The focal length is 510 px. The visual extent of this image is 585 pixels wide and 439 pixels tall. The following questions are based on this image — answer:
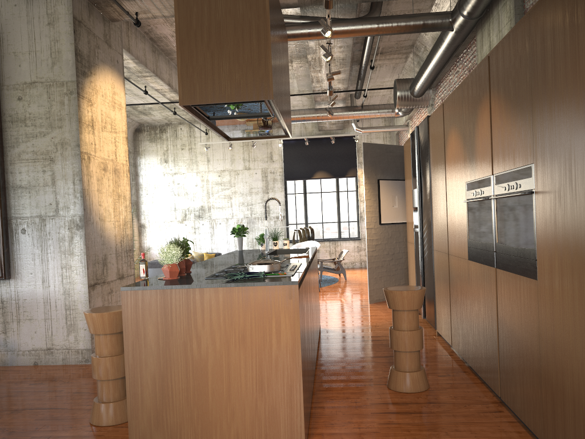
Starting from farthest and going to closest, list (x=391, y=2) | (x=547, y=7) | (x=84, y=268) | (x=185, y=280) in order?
(x=391, y=2) > (x=84, y=268) > (x=185, y=280) > (x=547, y=7)

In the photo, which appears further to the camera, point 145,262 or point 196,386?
point 145,262

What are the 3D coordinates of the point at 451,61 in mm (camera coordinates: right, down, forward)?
(2787, -3065, 8903)

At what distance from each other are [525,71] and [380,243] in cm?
666

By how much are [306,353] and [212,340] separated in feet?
2.88

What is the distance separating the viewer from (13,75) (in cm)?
628

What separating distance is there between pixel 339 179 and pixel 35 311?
12220mm

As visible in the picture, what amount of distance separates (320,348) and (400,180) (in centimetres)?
491

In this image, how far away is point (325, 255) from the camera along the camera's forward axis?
17217mm

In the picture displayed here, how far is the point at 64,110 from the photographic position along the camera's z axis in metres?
6.24

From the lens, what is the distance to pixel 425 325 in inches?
302

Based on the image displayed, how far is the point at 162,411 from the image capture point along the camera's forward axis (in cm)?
355

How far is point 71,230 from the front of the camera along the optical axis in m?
6.28

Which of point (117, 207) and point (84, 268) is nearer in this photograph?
point (84, 268)

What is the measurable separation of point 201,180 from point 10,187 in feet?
36.8

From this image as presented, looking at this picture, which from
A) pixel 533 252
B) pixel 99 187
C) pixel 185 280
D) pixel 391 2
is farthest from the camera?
pixel 391 2

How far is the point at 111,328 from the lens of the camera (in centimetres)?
431

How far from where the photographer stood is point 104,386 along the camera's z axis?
4359 mm

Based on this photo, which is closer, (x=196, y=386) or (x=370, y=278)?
(x=196, y=386)

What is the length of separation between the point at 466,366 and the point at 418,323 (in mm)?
1115

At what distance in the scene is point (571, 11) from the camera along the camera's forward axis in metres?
2.82

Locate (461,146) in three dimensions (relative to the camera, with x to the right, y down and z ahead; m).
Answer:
(1.76, -0.93, 5.26)

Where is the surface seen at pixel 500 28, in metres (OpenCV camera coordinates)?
(2.58, -2.57, 6.28)
